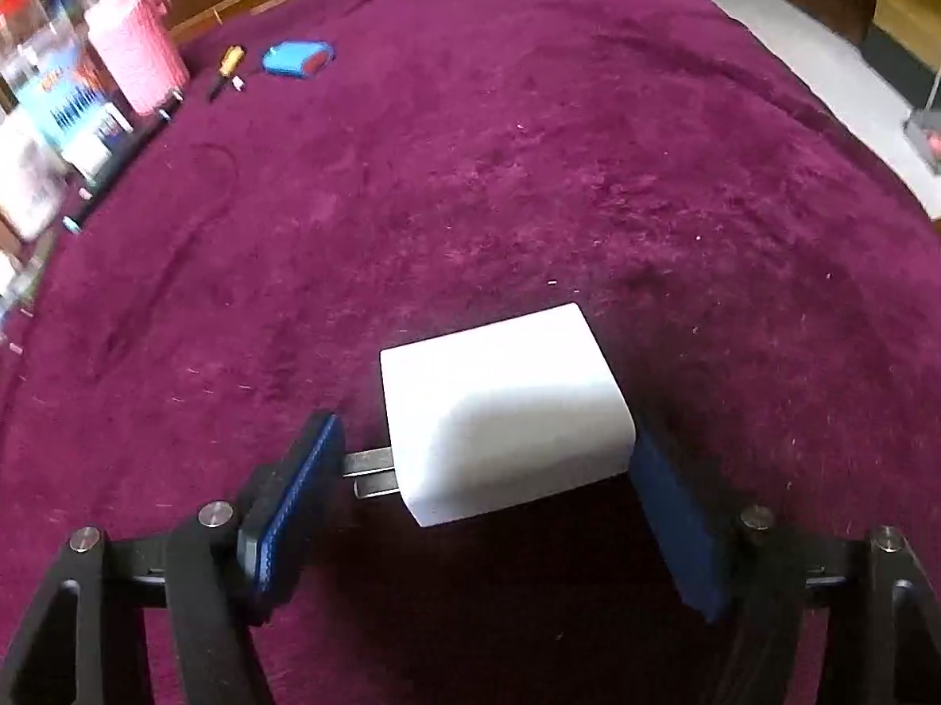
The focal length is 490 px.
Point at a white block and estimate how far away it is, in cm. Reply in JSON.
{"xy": [509, 411], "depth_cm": 11.2}
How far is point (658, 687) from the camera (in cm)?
8.6
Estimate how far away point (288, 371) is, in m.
0.175
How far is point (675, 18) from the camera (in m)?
0.274
